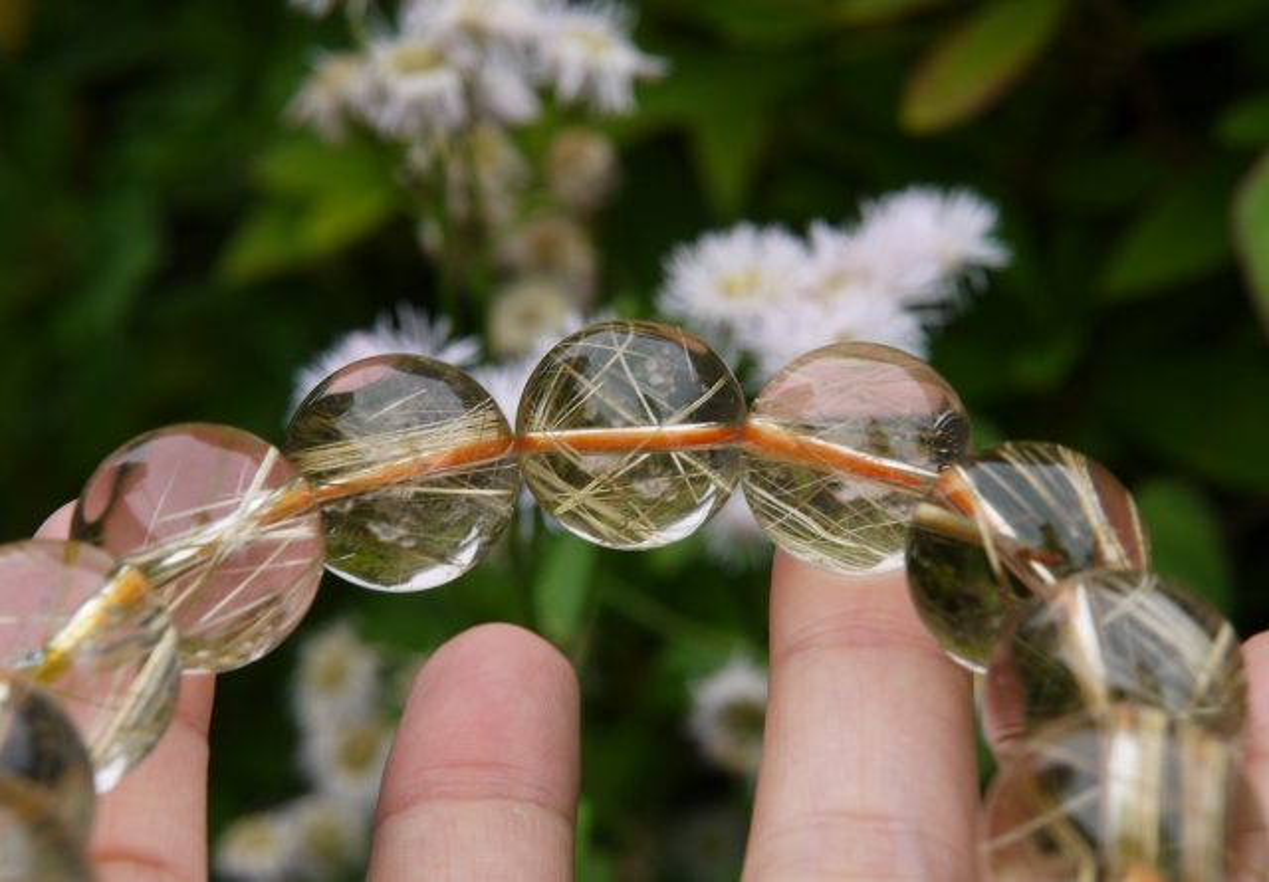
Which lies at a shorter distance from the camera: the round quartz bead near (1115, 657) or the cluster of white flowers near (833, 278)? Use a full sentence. Measured from the camera, the closer of the round quartz bead near (1115, 657) and the cluster of white flowers near (833, 278) is the round quartz bead.
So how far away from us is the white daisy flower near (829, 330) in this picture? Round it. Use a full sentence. From the lens, the white daisy flower near (829, 330) is about 19 cm away.
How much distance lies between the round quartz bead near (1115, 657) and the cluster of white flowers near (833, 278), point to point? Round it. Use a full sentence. Between the round quartz bead near (1115, 657) and the cluster of white flowers near (833, 278), the distance is 6 cm.
